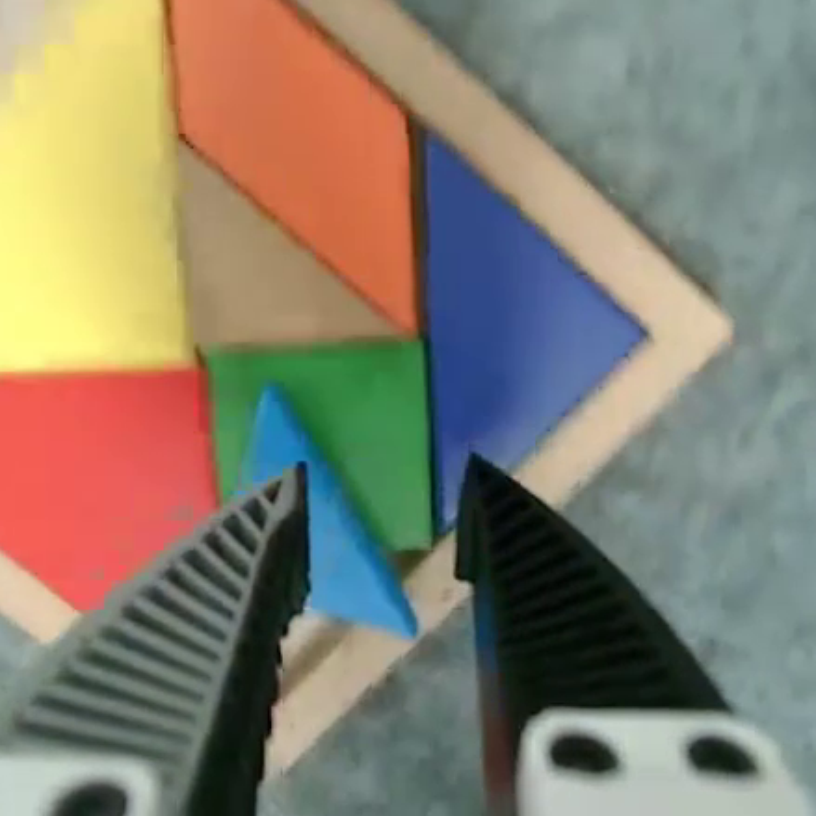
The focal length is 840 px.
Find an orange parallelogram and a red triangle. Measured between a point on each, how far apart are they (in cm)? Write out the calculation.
Orange parallelogram: pixel (290, 112), depth ≈ 13.2 cm
Red triangle: pixel (47, 458), depth ≈ 14.8 cm
Difference across the image ≈ 7.2 cm
Depth difference = 14.8 - 13.2 = 1.6 cm
Straight-line distance = √(difference across the image² + depth difference²) = √(7.2² + 1.6²) = 7.4 cm
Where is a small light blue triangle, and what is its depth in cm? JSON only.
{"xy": [326, 549], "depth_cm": 14.7}
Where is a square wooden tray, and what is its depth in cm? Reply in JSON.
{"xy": [679, 341], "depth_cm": 13.6}
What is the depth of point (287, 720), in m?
0.150
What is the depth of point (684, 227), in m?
0.134
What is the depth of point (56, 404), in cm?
14.5
